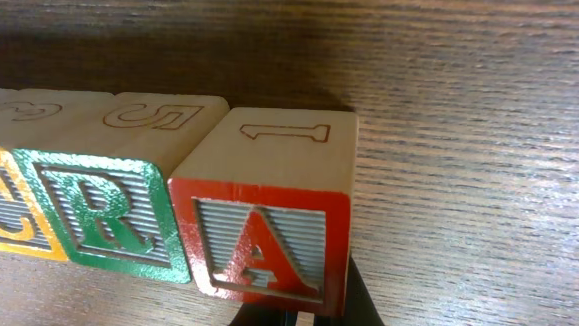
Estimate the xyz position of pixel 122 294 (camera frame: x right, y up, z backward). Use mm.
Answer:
(-69, -55, -134)

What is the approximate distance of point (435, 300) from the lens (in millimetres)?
97

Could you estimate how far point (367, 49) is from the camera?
2.53 inches

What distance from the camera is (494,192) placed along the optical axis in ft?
0.244

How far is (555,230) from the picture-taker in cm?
7.6

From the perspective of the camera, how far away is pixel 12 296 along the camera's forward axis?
157 millimetres

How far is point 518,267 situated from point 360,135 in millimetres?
56

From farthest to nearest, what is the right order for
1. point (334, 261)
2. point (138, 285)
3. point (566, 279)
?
point (138, 285) > point (566, 279) > point (334, 261)

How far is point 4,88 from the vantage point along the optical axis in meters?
0.090

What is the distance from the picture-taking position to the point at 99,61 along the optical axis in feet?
0.258

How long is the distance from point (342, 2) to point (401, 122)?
0.091 ft

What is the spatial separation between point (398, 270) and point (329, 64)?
62 mm

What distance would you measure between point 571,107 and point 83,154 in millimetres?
90

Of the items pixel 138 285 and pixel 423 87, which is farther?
pixel 138 285

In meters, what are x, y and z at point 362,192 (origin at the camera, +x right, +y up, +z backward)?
(0.018, -0.007, -0.082)

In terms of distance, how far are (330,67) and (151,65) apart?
0.139ft

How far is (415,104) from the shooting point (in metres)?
0.068

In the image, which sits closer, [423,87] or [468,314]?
[423,87]

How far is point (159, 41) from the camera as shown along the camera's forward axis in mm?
73

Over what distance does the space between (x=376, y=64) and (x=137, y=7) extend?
0.053 m

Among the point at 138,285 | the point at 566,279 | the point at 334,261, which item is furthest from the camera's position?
the point at 138,285

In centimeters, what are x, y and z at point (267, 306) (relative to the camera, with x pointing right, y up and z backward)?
(-0.4, -2.8, -6.4)
